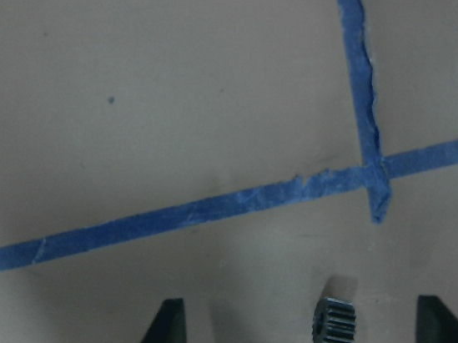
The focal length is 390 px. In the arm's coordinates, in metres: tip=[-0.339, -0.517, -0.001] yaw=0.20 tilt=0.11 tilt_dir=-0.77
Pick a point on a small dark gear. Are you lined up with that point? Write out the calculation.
Small dark gear: pixel (334, 325)
Spot straight below the gripper: (295, 295)
Error right in the picture ≈ 0.014 m
Error up in the picture ≈ -0.009 m
Picture right, in the arm's axes = (cos(yaw), sin(yaw)) = (cos(0.20), sin(0.20)) = (0.980, 0.199)
Picture up, in the arm's axes = (-sin(yaw), cos(yaw)) = (-0.199, 0.980)
Move = error right × picture right + error up × picture up = 0.014 × (0.980, 0.199) + (-0.009) × (-0.199, 0.980) = (0.016, -0.006) m
Target = tip + move = (-0.339, -0.517) + (0.016, -0.006) = (-0.323, -0.523) m
Distance to move = √(0.016² + (-0.006)²) = 0.017 m
Lined up (within 0.02 m)? 0.017 < 0.02, so yes
